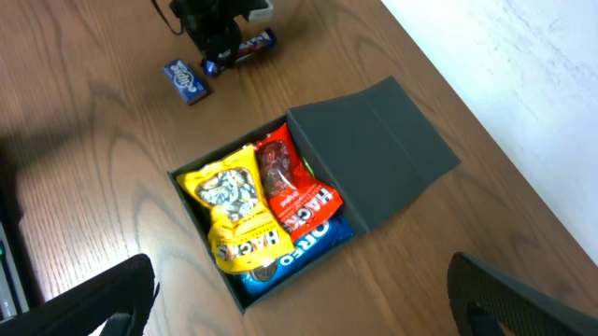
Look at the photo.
1. Does the end effector need a leftward or rightward shift to align with the blue Oreo packet @ (333,231)?
Right.
2. Compute the lateral displacement of the red packet @ (304,201) from the center of the fingertips. Use inches.
0.3 in to the right.
3. would 19 in of forward travel leave the gripper short of the blue Oreo packet @ (333,231)
No.
